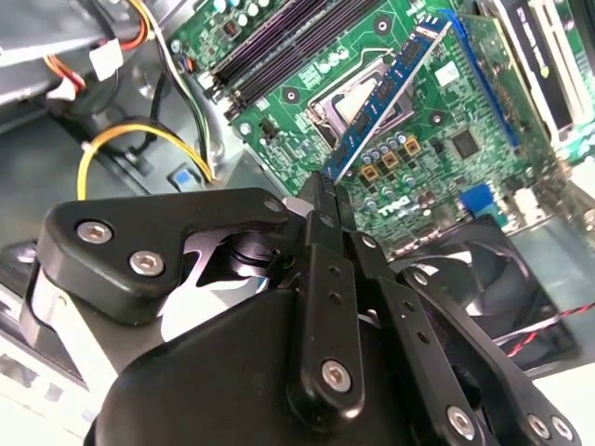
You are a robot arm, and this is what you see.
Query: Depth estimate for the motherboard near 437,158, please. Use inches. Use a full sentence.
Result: From the viewpoint of this photo, the motherboard near 437,158 is 11.1 inches away.
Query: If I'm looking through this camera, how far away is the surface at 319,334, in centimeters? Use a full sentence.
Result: From the viewpoint of this photo, the surface at 319,334 is 7.2 centimeters away.
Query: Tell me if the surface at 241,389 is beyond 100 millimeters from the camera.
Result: no
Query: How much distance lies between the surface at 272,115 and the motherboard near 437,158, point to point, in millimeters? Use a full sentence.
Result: The straight-line distance between the surface at 272,115 and the motherboard near 437,158 is 129 millimeters.
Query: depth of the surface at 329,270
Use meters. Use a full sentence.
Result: Measured from the camera, the surface at 329,270 is 0.094 meters away.
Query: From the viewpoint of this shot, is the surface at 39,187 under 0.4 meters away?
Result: yes
